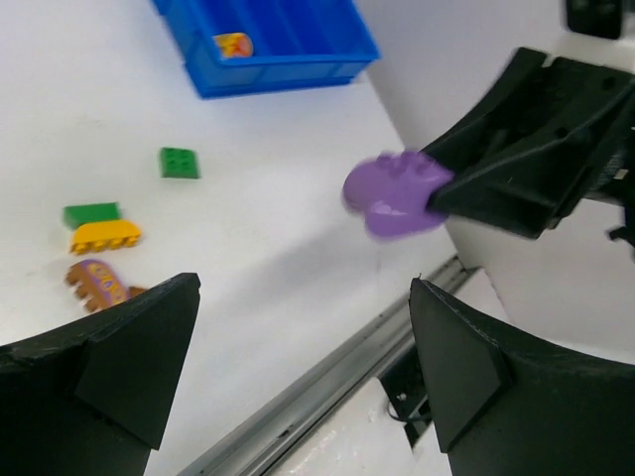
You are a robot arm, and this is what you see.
Because of the yellow lego at pixel [102, 235], which side of the frame is the safe lane, left or right? -> right
If a vertical line swept across the image from right to left, which would it hit last: the purple lego at pixel [389, 188] or the yellow lego at pixel [102, 235]? -> the yellow lego
Suppose the image were accidentally flipped horizontally. Would the purple lego at pixel [389, 188] then show up to the right or left of the green square brick at pixel [180, 164]? -> left
Which direction should the purple lego at pixel [389, 188] be pushed, away from the camera or toward the camera, so it ends up the same distance from the lens as the green square brick at pixel [180, 164]? -> away from the camera
A robot must accept the correct claim about distance to the camera. Which does it accept: the yellow lego at pixel [102, 235] is nearer or the purple lego at pixel [389, 188] is nearer? -> the purple lego is nearer
